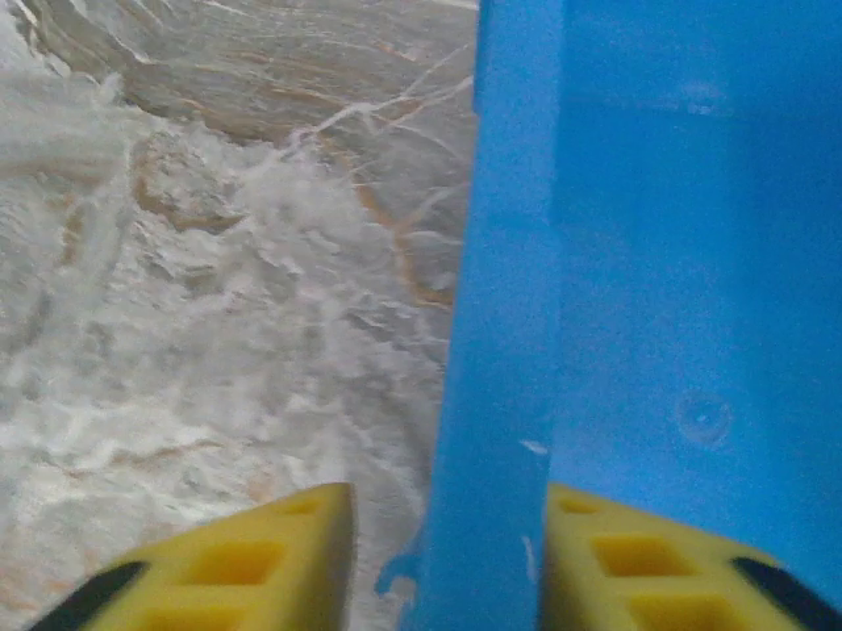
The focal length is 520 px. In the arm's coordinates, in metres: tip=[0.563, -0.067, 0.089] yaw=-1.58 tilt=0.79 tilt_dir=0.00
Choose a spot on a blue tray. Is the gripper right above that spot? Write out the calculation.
Blue tray: at (647, 347)
Spot straight below the gripper: (434, 510)
Gap right in the image ≈ 0.067 m
Gap up in the image ≈ 0.047 m
Image right, in the arm's axes = (cos(yaw), sin(yaw)) = (cos(-1.58), sin(-1.58)) = (-0.009, -1.000)
Image up, in the arm's axes = (-sin(yaw), cos(yaw)) = (1.000, -0.009)
Move = gap right · image right + gap up · image up = 0.067 · (-0.009, -1.000) + 0.047 · (1.000, -0.009) = (0.046, -0.067) m
Goal = tip + move = (0.563, -0.067) + (0.046, -0.067) = (0.609, -0.134) m
Length of the move = √(0.046² + (-0.067)²) = 0.081 m
Lined up (within 0.02 m)? 0.081 ≥ 0.02, so no
